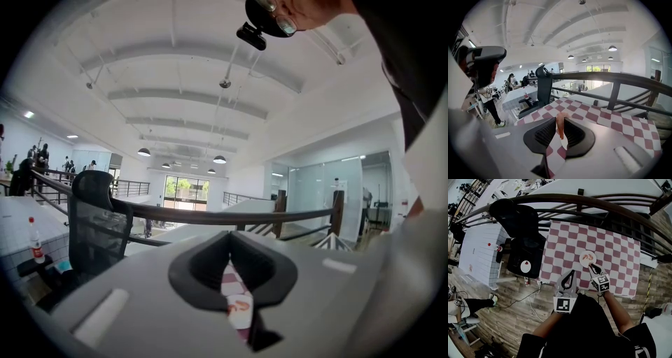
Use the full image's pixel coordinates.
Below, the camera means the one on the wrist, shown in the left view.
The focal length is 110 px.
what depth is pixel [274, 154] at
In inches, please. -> 112.4 inches.
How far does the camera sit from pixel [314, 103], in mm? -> 1540 millimeters.
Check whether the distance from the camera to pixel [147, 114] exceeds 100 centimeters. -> Yes.
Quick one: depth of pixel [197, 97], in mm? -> 2561 millimeters.
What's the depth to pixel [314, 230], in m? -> 0.906 meters.
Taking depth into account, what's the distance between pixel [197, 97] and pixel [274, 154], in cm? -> 277.5 centimeters.
